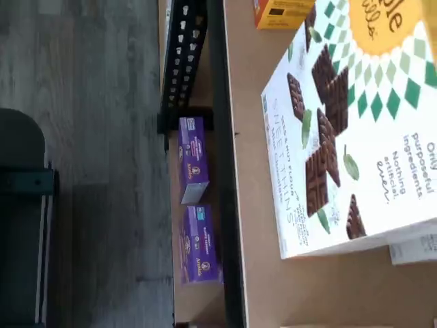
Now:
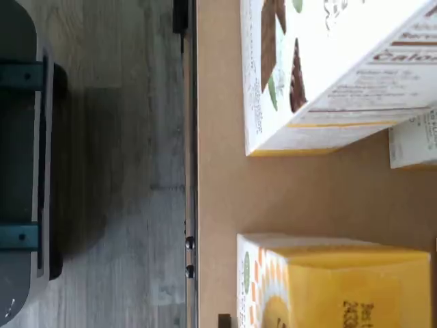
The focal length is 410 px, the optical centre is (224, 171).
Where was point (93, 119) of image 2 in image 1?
[80, 215]
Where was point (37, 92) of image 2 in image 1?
[43, 196]
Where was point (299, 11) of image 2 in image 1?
[355, 179]
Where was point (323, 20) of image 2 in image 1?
[382, 193]
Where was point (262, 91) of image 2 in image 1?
[309, 216]
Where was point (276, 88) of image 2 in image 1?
[328, 218]
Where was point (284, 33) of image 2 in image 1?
[338, 186]
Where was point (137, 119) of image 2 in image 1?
[124, 213]
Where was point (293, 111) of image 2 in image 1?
[351, 238]
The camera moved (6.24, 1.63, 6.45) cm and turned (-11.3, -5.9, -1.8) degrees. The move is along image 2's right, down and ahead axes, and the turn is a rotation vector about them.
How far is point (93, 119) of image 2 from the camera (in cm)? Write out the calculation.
Match in image 1: (80, 215)
Lens distortion: small
With the camera's turn undone = (80, 215) rotated by (11.3, 5.9, 1.8) degrees = (126, 130)
Shift in x = 126 - 93 = 33 px
Pixels from centre = 126 - 224 = -98 px
Depth = (focal length · move right - pixels from centre · move ahead) / shift = (410 · 6.24 - (-98) · 6.45) / 33 = (2558.4 - (-632.1)) / 33 = 3190.5 / 33 = 96.7 cm
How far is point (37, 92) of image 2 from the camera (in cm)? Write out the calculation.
Match in image 1: (43, 196)
Lens distortion: small
With the camera's turn undone = (43, 196) rotated by (11.3, 5.9, 1.8) degrees = (91, 110)
Shift in x = 91 - 37 = 54 px
Pixels from centre = 91 - 224 = -133 px
Depth = (focal length · move right - pixels from centre · move ahead) / shift = (410 · 6.24 - (-133) · 6.45) / 54 = (2558.4 - (-857.85)) / 54 = 3416.25 / 54 = 63.3 cm
